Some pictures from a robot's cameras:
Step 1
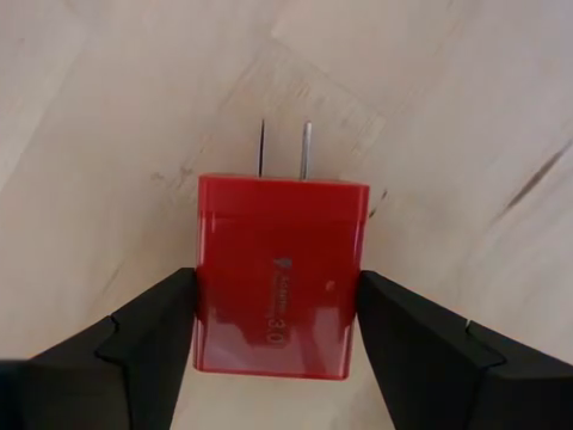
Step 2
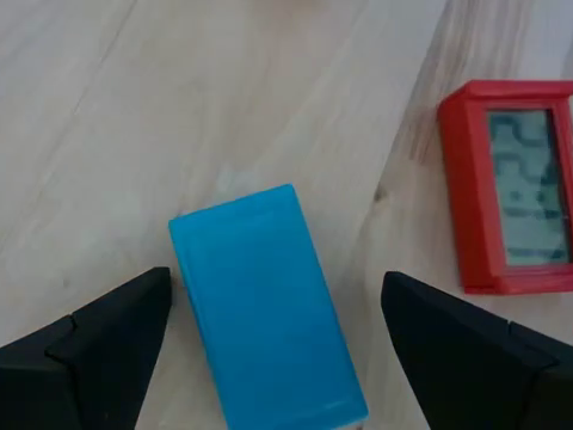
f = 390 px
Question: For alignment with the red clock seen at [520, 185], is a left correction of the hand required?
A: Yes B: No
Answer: B

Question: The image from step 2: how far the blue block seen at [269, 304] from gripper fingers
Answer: 0.016 m

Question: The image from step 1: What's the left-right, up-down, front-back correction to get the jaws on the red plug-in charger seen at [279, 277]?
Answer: right: 0.001 m, up: 0.006 m, back: 0.006 m

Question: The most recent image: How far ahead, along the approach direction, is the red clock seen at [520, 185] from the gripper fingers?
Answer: 0.011 m

